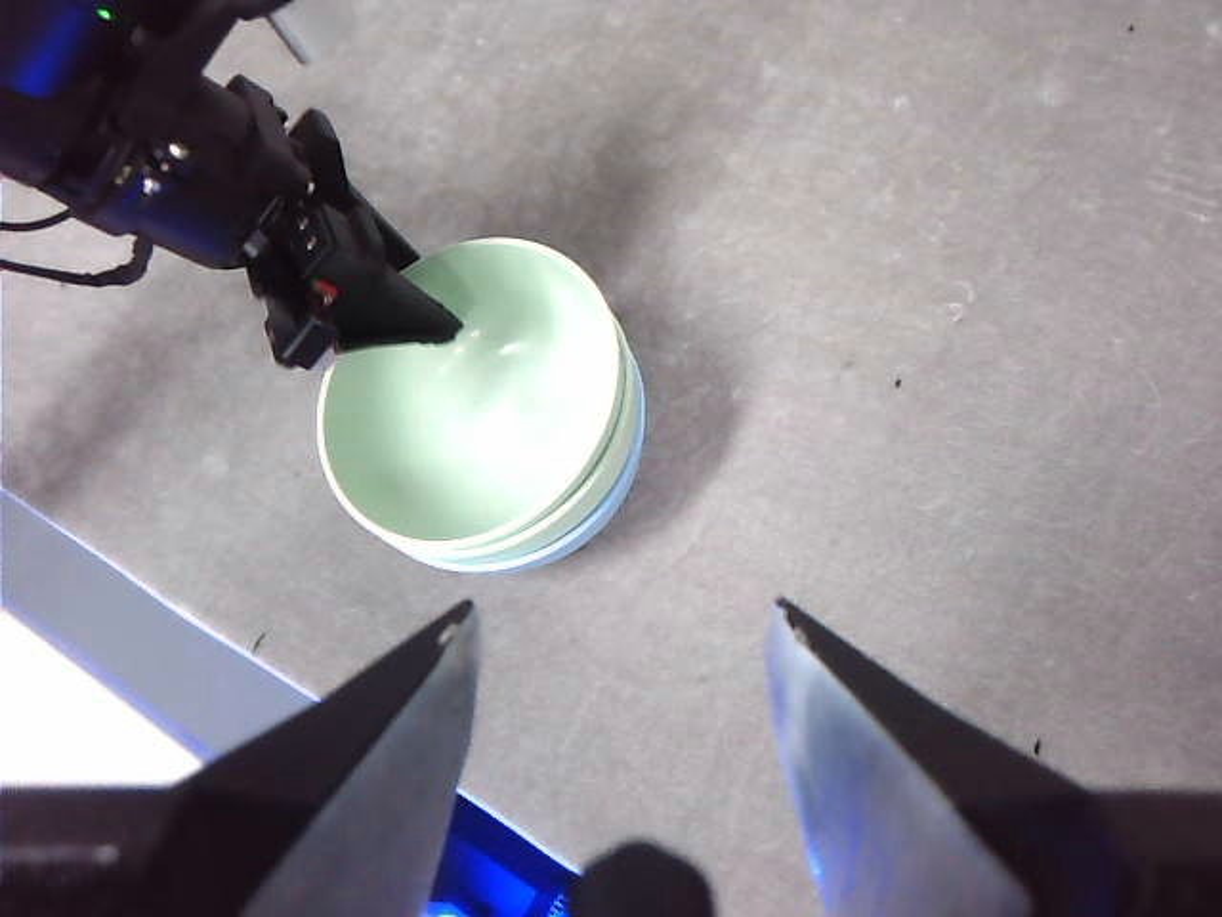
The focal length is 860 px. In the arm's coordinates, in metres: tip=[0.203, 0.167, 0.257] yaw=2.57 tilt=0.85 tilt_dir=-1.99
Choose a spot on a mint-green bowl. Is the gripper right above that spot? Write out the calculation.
Mint-green bowl: pixel (451, 444)
Where the gripper would land: (725, 788)
Gap right in the picture ≈ -0.119 m
Gap up in the picture ≈ 0.150 m
Picture right, in the arm's axes = (cos(yaw), sin(yaw)) = (cos(2.57), sin(2.57)) = (-0.841, 0.541)
Picture up, in the arm's axes = (-sin(yaw), cos(yaw)) = (-0.541, -0.841)
Move = gap right * picture right + gap up * picture up = -0.119 * (-0.841, 0.541) + 0.150 * (-0.541, -0.841) = (0.019, -0.191) m
New position = tip + move = (0.203, 0.167) + (0.019, -0.191) = (0.222, -0.024) m
Distance to move = sqrt(0.019^2 + (-0.191)^2) = 0.192 m
Lined up (within 0.02 m)? 0.192 >= 0.02, so no
